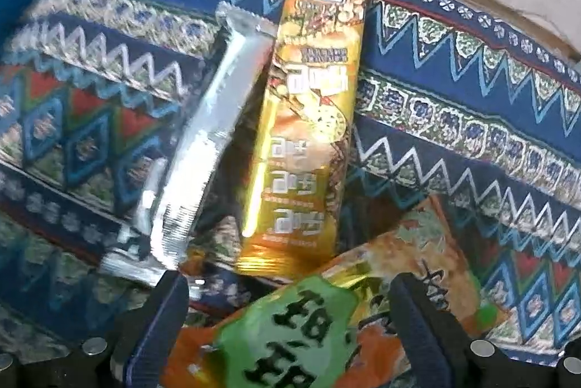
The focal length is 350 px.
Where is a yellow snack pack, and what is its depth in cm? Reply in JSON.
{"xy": [300, 155], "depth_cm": 14.9}
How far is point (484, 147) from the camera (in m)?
0.180
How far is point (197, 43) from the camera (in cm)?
18.4
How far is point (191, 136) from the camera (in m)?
0.150
